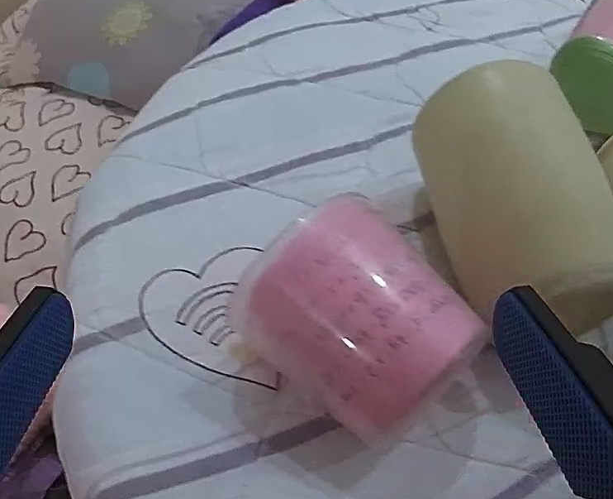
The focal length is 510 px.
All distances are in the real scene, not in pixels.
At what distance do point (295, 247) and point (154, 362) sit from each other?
8.1cm

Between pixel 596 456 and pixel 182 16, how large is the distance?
100.6 centimetres

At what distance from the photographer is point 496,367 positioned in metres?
0.19

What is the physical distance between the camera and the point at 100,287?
0.22 meters

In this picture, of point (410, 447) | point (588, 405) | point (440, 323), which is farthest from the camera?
point (410, 447)

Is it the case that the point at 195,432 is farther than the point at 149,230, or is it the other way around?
the point at 149,230

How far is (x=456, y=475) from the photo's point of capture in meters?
0.17

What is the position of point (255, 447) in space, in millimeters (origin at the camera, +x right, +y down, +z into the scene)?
(-17, 72, 173)

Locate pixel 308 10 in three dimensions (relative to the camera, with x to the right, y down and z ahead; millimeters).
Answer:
(3, -185, 366)

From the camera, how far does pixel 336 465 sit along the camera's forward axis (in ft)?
0.56

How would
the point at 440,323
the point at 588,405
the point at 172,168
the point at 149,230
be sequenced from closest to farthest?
the point at 588,405 → the point at 440,323 → the point at 149,230 → the point at 172,168

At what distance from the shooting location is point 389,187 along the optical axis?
9.91 inches

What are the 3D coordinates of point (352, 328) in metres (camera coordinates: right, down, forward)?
(0.013, 0.023, 0.148)

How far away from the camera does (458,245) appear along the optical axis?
0.18 meters

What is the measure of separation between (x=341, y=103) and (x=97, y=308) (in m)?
0.18

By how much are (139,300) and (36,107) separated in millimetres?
965

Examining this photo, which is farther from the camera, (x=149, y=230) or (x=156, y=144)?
(x=156, y=144)

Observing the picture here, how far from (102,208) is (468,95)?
0.600 feet

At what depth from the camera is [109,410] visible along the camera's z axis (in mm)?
182

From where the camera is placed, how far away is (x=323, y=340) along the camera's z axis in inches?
5.94

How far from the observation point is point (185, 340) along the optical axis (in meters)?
0.20

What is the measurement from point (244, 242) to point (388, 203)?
0.236 ft

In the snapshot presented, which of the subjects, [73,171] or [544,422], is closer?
[544,422]
